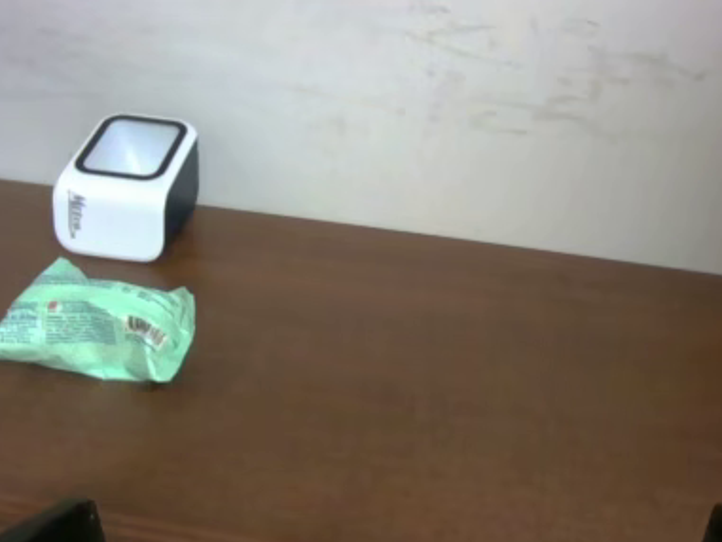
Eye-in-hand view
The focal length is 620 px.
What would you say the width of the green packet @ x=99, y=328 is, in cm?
5.3
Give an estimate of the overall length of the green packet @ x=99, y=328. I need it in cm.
10.6
